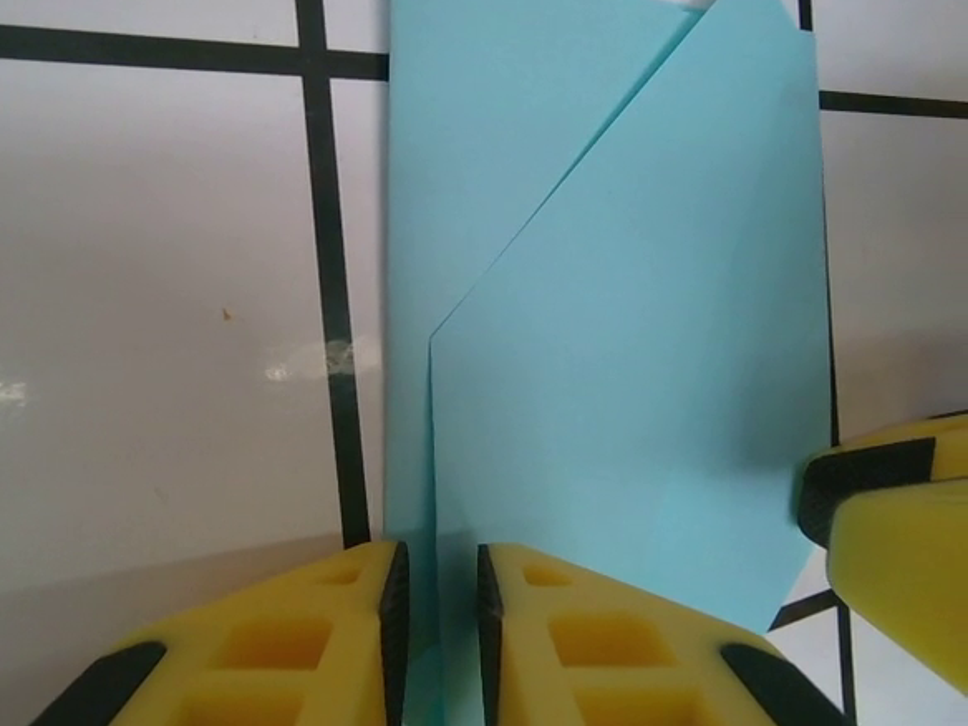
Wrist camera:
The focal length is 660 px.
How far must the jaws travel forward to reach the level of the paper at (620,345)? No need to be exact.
It's 3 cm.
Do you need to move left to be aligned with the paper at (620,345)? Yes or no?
no
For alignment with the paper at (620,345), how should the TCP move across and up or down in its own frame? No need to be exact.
The gripper should go 3 cm right and 2 cm up.
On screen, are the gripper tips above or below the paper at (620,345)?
The gripper tips appear below the paper at (620,345) in the frame.
